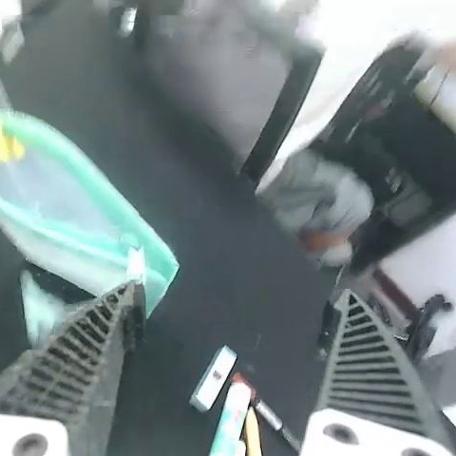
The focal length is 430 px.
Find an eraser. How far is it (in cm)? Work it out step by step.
Position in the image: (215, 374)
Opposite edges: (196, 409), (231, 349)
Apparent size = √((231 - 196)² + (409 - 349)²) = 69 px
Actual size ≈ 6.6 cm
Depth = focal length · actual size / apparent size = 430 · 6.6 / 69 = 41.1 cm
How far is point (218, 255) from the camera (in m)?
0.49
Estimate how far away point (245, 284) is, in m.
0.48
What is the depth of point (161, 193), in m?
0.50
